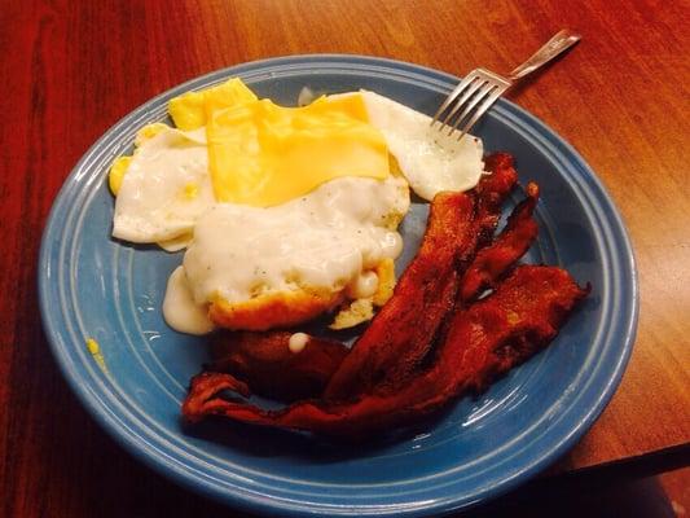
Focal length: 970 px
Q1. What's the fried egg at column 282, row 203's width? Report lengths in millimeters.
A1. Maybe 111 millimeters.

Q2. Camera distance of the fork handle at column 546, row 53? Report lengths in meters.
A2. It's 0.509 meters away.

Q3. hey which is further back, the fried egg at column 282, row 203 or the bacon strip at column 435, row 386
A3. That's the fried egg.

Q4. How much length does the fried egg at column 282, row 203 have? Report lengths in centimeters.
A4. Around 16.6 centimeters, longest side.

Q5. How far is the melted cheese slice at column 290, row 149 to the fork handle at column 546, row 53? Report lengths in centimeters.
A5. It's about 15.9 centimeters.

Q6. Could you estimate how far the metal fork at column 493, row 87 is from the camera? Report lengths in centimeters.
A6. I'd estimate 47.0 centimeters.

